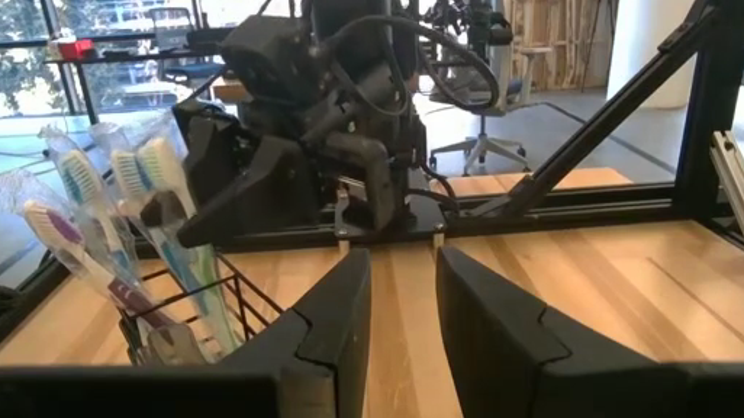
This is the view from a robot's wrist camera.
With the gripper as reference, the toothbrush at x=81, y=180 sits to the left.
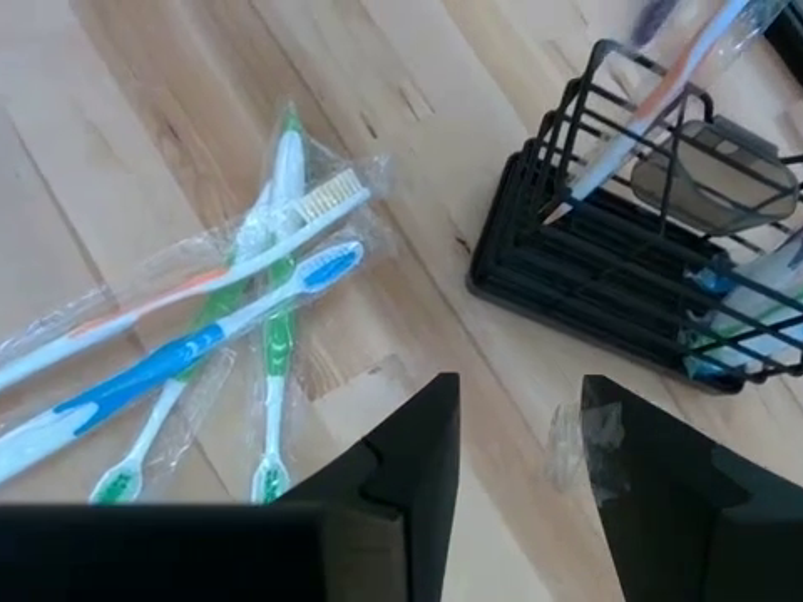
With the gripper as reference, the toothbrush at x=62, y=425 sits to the left.
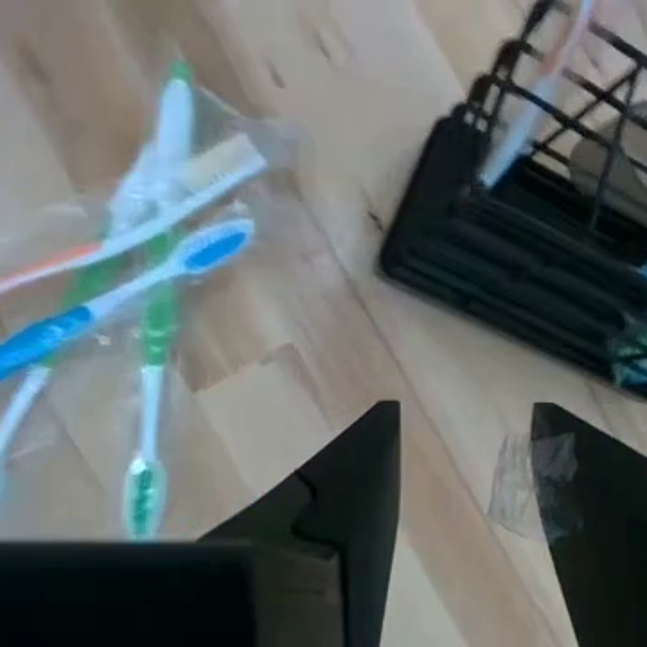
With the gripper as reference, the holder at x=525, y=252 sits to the right.
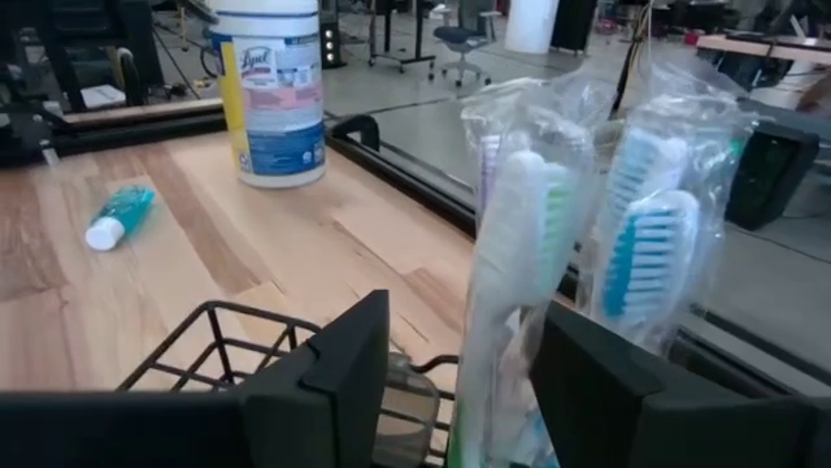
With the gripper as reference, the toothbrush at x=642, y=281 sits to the right.
